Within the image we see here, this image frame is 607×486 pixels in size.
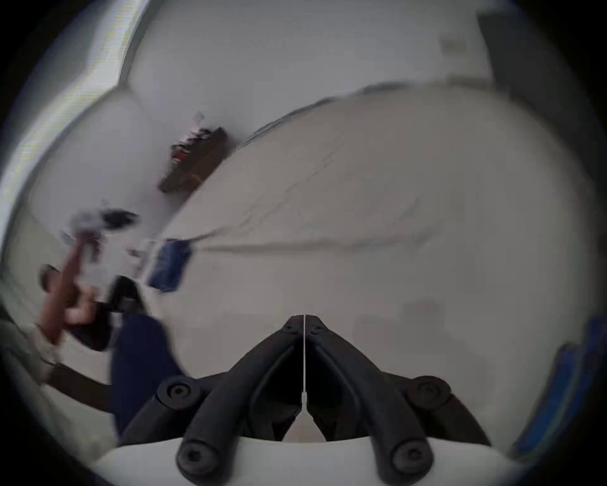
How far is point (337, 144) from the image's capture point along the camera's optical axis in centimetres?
51.5

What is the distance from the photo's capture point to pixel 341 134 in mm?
552

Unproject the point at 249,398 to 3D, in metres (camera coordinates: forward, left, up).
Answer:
(0.044, 0.018, -0.052)

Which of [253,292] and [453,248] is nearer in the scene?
[453,248]

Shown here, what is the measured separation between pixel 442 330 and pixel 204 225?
717mm

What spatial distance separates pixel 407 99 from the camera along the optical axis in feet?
1.786

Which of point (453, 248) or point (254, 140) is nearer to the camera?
point (453, 248)

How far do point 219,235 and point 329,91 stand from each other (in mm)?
1201

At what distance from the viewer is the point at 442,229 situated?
223 mm

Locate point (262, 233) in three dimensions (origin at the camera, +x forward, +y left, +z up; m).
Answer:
(0.405, 0.095, 0.024)

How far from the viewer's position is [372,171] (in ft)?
1.201

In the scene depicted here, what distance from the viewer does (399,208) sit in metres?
0.281

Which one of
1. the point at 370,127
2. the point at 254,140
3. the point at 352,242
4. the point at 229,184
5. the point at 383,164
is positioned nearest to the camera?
the point at 352,242

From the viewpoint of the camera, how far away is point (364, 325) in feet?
0.681

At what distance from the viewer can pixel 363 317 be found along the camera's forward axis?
214 mm

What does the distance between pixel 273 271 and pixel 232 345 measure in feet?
0.513

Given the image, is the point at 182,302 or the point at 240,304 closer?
the point at 240,304

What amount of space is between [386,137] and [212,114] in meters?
1.778

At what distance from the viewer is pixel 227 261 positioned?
404 millimetres

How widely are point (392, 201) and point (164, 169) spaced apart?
2.195 metres

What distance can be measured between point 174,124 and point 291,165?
7.218 feet

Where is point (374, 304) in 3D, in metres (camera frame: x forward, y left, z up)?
(0.217, -0.094, -0.080)

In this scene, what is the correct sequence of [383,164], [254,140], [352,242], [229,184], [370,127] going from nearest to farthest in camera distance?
[352,242] → [383,164] → [370,127] → [229,184] → [254,140]
